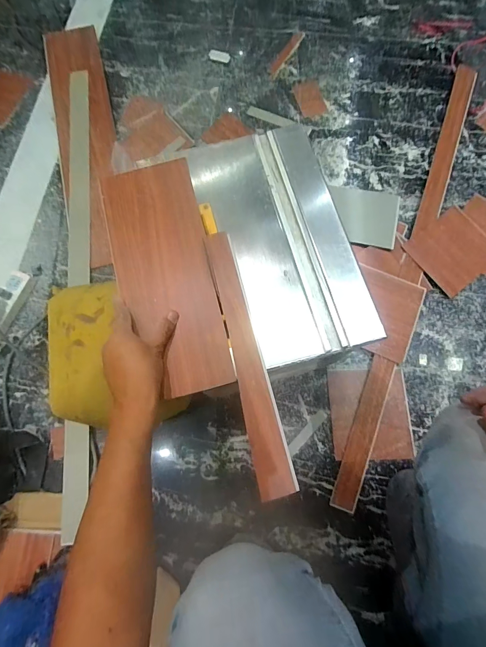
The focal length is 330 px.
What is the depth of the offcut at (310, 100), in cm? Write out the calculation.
Endpoints: (301, 81), (317, 118)
Real span ≈ 11.6 cm
Apparent span = sqrt((317 - 301)^2 + (118 - 81)^2) = 40 px
Depth = focal length * real span / apparent span = 330 * 11.6 / 40 = 95.7 cm
